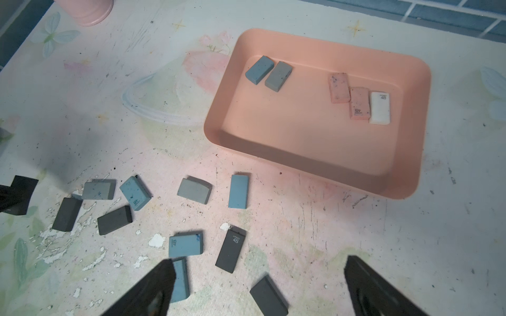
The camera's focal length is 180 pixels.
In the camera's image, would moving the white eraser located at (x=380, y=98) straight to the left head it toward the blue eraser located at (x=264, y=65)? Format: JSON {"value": "yes"}
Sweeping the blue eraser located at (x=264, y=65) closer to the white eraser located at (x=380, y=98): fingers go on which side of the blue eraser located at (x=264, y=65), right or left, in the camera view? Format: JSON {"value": "left"}
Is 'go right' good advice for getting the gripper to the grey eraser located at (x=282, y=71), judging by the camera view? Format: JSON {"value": "yes"}
